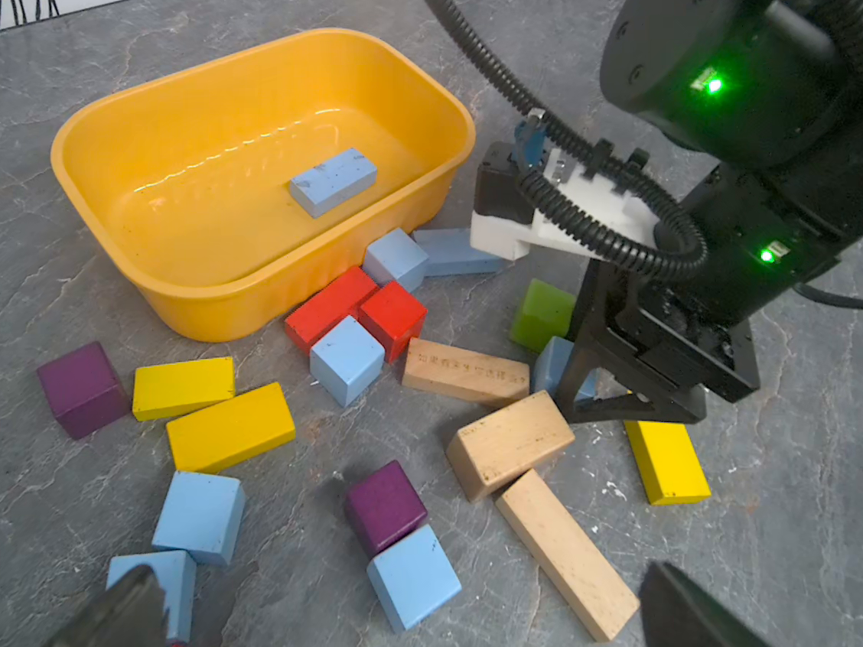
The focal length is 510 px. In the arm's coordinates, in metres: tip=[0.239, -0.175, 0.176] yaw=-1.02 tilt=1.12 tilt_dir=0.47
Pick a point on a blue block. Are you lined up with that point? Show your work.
Blue block: at (412, 573)
Spot straight below the gripper: (336, 644)
Error right in the image ≈ 0.030 m
Error up in the image ≈ 0.022 m
Image right, in the arm's axes = (cos(yaw), sin(yaw)) = (cos(-1.02), sin(-1.02)) = (0.523, -0.852)
Image up, in the arm's axes = (-sin(yaw), cos(yaw)) = (0.852, 0.523)
Move = error right × image right + error up × image up = 0.030 × (0.523, -0.852) + 0.022 × (0.852, 0.523) = (0.034, -0.014) m
Target = tip + move = (0.239, -0.175) + (0.034, -0.014) = (0.273, -0.189) m
Distance to move = √(0.034² + (-0.014)²) = 0.037 m
Lined up (within 0.02 m)? 0.037 ≥ 0.02, so no
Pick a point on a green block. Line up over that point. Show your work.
Green block: at (545, 312)
Spot straight below the gripper: (336, 644)
Error right in the image ≈ 0.116 m
Error up in the image ≈ 0.160 m
Image right, in the arm's axes = (cos(yaw), sin(yaw)) = (cos(-1.02), sin(-1.02)) = (0.523, -0.852)
Image up, in the arm's axes = (-sin(yaw), cos(yaw)) = (0.852, 0.523)
Move = error right × image right + error up × image up = 0.116 × (0.523, -0.852) + 0.160 × (0.852, 0.523) = (0.197, -0.015) m
Target = tip + move = (0.239, -0.175) + (0.197, -0.015) = (0.436, -0.190) m
Distance to move = √(0.197² + (-0.015)²) = 0.198 m
Lined up before the move (within 0.02 m)? 0.198 ≥ 0.02, so no
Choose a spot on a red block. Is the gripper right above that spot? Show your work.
Red block: at (392, 315)
Spot straight below the gripper: (336, 644)
Error right in the image ≈ 0.020 m
Error up in the image ≈ 0.150 m
Image right, in the arm's axes = (cos(yaw), sin(yaw)) = (cos(-1.02), sin(-1.02)) = (0.523, -0.852)
Image up, in the arm's axes = (-sin(yaw), cos(yaw)) = (0.852, 0.523)
Move = error right × image right + error up × image up = 0.020 × (0.523, -0.852) + 0.150 × (0.852, 0.523) = (0.138, 0.061) m
Target = tip + move = (0.239, -0.175) + (0.138, 0.061) = (0.377, -0.114) m
Distance to move = √(0.138² + 0.061²) = 0.151 m
Lined up (within 0.02 m)? 0.151 ≥ 0.02, so no
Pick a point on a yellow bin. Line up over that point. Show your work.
Yellow bin: at (177, 159)
Spot straight below the gripper: (336, 644)
Error right in the image ≈ -0.134 m
Error up in the image ≈ 0.270 m
Image right, in the arm's axes = (cos(yaw), sin(yaw)) = (cos(-1.02), sin(-1.02)) = (0.523, -0.852)
Image up, in the arm's axes = (-sin(yaw), cos(yaw)) = (0.852, 0.523)
Move = error right × image right + error up × image up = -0.134 × (0.523, -0.852) + 0.270 × (0.852, 0.523) = (0.160, 0.255) m
Target = tip + move = (0.239, -0.175) + (0.160, 0.255) = (0.399, 0.080) m
Distance to move = √(0.160² + 0.255²) = 0.301 m
Lined up before the move (within 0.02 m)? 0.301 ≥ 0.02, so no
